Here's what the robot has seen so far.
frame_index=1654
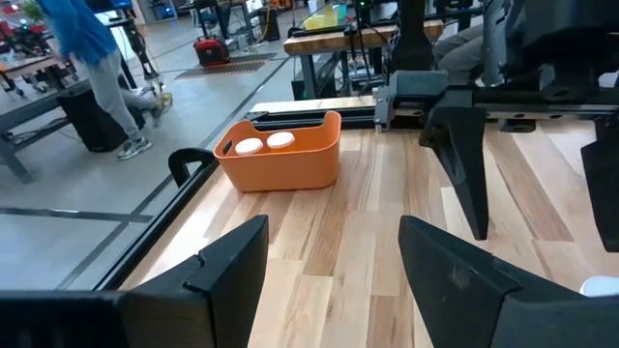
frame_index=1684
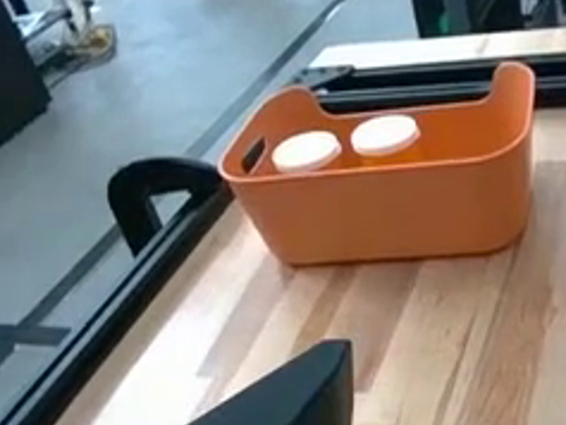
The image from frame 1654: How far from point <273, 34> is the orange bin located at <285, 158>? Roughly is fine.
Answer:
From the orange bin located at <285, 158> to point <273, 34> it is 562 centimeters.
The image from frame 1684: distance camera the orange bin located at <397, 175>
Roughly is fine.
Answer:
The range from the camera to the orange bin located at <397, 175> is 45 centimeters.
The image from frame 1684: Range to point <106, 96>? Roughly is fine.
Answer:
Point <106, 96> is at a depth of 354 centimeters.
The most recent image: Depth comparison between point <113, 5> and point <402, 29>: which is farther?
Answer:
Of point <113, 5> and point <402, 29>, the more distant from the viewpoint is point <113, 5>.
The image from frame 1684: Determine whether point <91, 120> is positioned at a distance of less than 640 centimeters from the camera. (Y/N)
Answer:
Y
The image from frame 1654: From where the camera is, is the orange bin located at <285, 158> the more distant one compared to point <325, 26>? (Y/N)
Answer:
N
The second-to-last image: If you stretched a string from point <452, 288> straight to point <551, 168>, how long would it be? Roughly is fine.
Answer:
The distance of point <452, 288> from point <551, 168> is about 49 centimeters.
